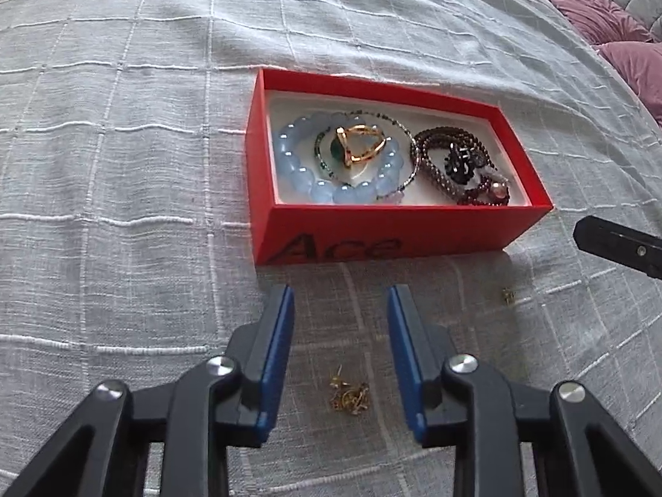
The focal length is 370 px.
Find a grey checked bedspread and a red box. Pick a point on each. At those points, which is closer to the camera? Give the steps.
Grey checked bedspread: pixel (64, 75), depth ≈ 21.5 cm
Red box: pixel (286, 233), depth ≈ 16.5 cm
Compare the depths: 16.5 < 21.5
Answer: red box
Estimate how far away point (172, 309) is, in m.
0.161
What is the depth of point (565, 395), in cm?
6.0
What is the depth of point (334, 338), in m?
0.180
